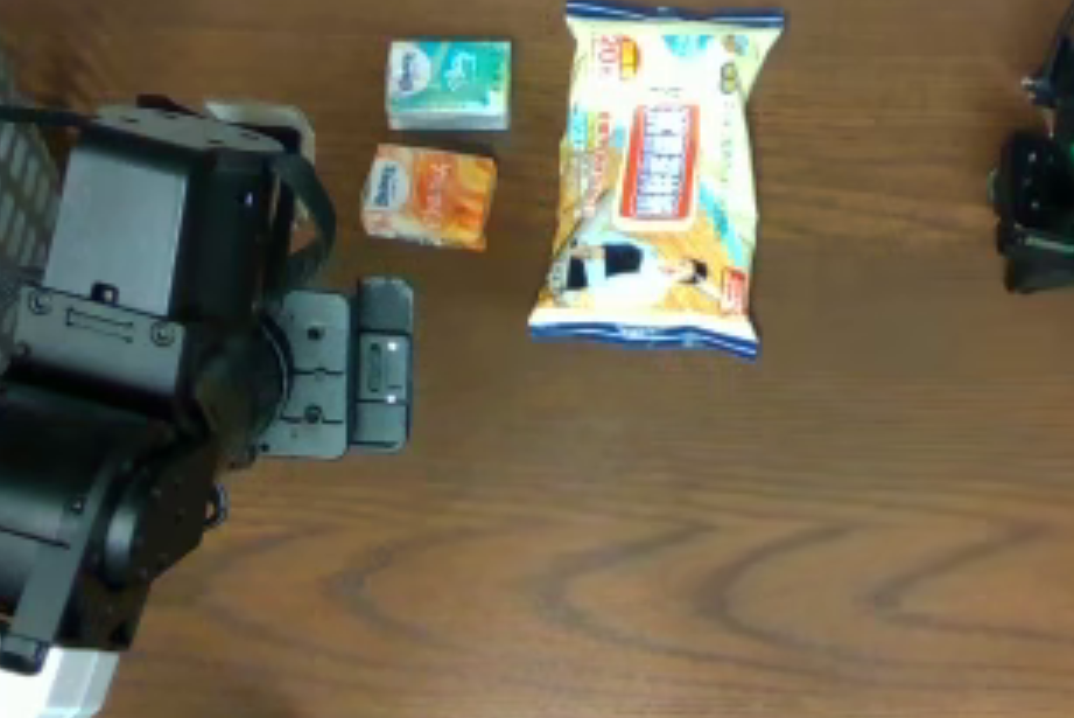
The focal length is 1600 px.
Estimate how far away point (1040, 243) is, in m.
0.85
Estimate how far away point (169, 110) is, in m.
0.52
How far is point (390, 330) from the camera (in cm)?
61.7
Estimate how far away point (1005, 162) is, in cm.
87.4
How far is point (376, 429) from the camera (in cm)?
61.9
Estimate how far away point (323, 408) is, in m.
0.60
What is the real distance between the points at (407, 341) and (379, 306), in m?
0.02
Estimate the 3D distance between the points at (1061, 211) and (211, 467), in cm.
53.0
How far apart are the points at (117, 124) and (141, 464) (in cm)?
10.2
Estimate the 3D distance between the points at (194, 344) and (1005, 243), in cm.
50.4
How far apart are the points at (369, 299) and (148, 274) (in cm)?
16.0
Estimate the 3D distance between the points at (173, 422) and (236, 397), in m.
0.07
